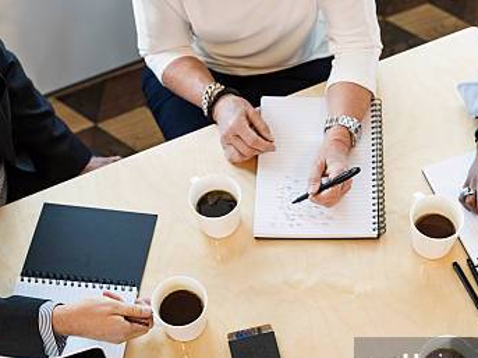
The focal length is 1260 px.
[request] How far is the black notebook near x=87, y=261 from where the picture was taken? Roughly is fine. Answer in a sentence.
[reply] From the look of it, the black notebook near x=87, y=261 is 2.1 m from the camera.
[request] Is the spot at pixel x=337, y=158 nearer than 0.91 m to the camera or not?
[reply] No
[request] Find the depth of the spot at pixel x=120, y=215. Roughly is fine. Answer in a sentence.
[reply] Measured from the camera, the spot at pixel x=120, y=215 is 2.1 m away.
[request] Depth estimate for the spot at pixel x=439, y=302, please. Roughly is fine. Answer in a sentence.
[reply] From the viewpoint of this photo, the spot at pixel x=439, y=302 is 2.0 m away.
[request] Depth estimate for the spot at pixel x=279, y=211, please. Roughly is fine. Answer in a sentence.
[reply] The spot at pixel x=279, y=211 is at a depth of 2.1 m.
[request] how far between the spot at pixel x=337, y=158 and the black notebook near x=87, y=261
Roughly is fine. Answer in a sentence.
[reply] The spot at pixel x=337, y=158 and the black notebook near x=87, y=261 are 0.4 m apart.
